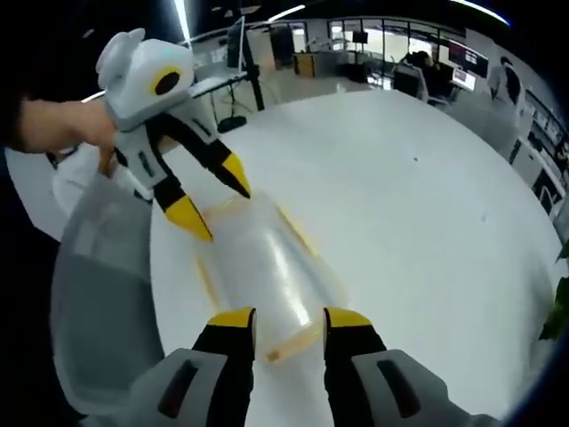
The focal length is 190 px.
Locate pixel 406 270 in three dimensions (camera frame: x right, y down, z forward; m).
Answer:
(0.164, 0.070, 0.214)

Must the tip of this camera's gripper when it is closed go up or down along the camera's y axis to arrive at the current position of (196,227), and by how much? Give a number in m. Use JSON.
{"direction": "up", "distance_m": 0.048}

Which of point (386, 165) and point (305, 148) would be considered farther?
point (305, 148)

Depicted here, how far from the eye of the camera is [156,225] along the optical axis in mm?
326

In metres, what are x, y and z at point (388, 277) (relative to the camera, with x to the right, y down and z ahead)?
(0.133, 0.076, 0.214)

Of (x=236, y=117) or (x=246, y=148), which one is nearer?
(x=246, y=148)

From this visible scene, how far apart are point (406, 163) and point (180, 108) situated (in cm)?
42.5

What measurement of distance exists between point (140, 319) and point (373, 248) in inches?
15.19

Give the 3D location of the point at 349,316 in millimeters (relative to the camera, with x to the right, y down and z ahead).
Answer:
(35, 54, 91)

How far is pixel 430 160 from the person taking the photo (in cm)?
34.7

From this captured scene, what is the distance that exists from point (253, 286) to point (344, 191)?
0.211m

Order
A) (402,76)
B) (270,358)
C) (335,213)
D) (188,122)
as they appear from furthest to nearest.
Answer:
(402,76) > (335,213) > (270,358) > (188,122)

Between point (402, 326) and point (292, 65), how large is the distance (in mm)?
5742

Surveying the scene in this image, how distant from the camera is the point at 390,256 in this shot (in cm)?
23.1

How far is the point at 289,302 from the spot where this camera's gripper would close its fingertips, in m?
0.100

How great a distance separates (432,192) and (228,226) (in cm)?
38.6

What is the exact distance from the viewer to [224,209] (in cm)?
32.3

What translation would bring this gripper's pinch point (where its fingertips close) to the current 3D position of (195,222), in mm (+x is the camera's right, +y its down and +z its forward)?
(-92, -52, 25)

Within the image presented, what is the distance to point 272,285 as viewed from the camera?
9.13 inches

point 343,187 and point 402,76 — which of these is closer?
point 343,187

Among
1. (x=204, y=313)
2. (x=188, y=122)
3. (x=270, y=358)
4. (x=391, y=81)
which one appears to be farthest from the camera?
(x=391, y=81)

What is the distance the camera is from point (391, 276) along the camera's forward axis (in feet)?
0.702

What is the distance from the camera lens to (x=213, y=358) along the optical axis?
5.0cm

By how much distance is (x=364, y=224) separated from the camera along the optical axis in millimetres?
267

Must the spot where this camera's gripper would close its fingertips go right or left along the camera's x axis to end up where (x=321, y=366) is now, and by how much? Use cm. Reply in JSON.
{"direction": "right", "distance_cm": 2.7}

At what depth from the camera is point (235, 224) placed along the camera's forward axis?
30.0cm

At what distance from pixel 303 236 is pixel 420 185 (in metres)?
0.259
